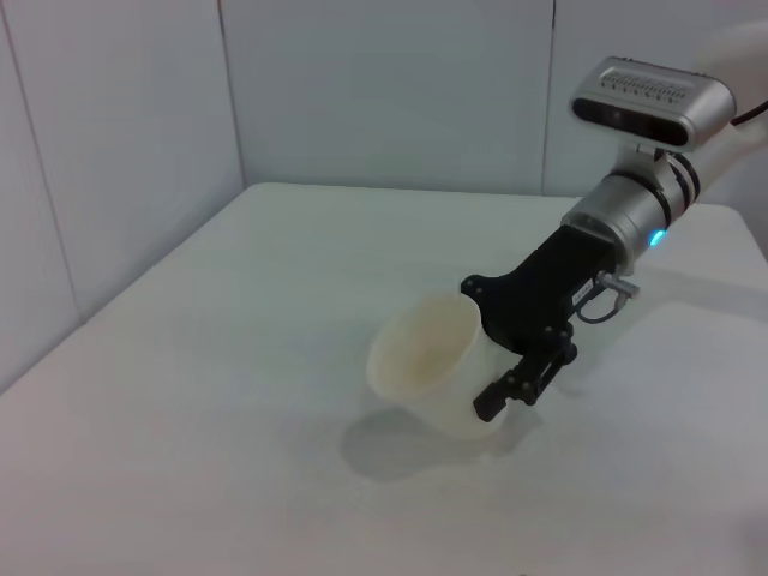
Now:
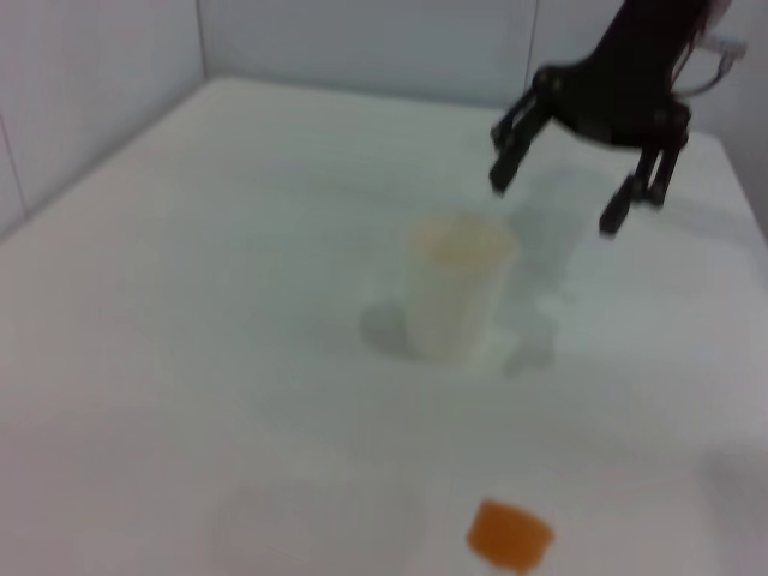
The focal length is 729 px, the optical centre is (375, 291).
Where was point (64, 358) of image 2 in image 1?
[114, 450]
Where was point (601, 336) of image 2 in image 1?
[629, 408]
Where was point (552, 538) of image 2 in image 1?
out of view
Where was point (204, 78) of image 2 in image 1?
[243, 183]
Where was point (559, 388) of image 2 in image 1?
[589, 460]
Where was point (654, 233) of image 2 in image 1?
[677, 306]
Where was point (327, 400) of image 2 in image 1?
[361, 480]
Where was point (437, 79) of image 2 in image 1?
[458, 173]
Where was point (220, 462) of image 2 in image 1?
[260, 543]
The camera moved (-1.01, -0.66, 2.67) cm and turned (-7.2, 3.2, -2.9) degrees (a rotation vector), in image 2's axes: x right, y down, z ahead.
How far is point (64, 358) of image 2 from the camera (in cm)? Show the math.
Match in image 1: (114, 450)
Lens distortion: small
Without the rotation = (114, 450) rotated by (7.2, -3.2, 2.9) degrees = (67, 344)
Parallax in y = 344 − 358 = -14 px
Pixels from centre = 344 − 291 = 53 px
Depth = (focal length × move down − pixels from centre × move ahead) ÷ parallax = (729 × (-0.66) − 53 × 2.67) ÷ (-14) = (-481.14 − 141.51) ÷ (-14) = -622.65 ÷ (-14) = 44.5 cm
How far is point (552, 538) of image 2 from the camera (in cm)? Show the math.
Match in image 1: out of view, so can't triangulate
Depth ≈ 36.0 cm
